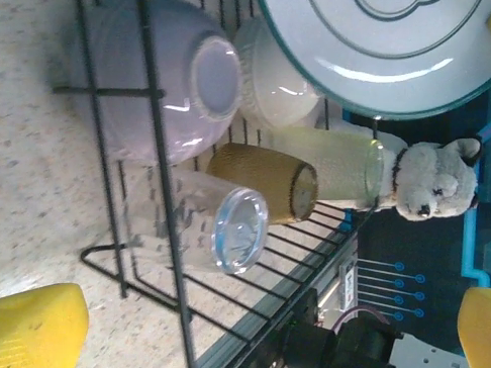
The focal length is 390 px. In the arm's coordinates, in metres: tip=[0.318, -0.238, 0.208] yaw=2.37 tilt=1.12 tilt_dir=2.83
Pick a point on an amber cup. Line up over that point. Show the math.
Amber cup: pixel (265, 183)
Spot straight below the gripper: left of the image
Error right in the image ≈ 0.194 m
Error up in the image ≈ 0.006 m
Image right, in the arm's axes = (cos(yaw), sin(yaw)) = (cos(2.37), sin(2.37)) = (-0.717, 0.697)
Image up, in the arm's axes = (-sin(yaw), cos(yaw)) = (-0.697, -0.717)
Move = error right × image right + error up × image up = 0.194 × (-0.717, 0.697) + 0.006 × (-0.697, -0.717) = (-0.143, 0.131) m
New position = tip + move = (0.318, -0.238) + (-0.143, 0.131) = (0.175, -0.107) m
Length of the move = √((-0.143)² + 0.131²) = 0.194 m
Already lined up (within 0.02 m)? 0.194 ≥ 0.02, so no
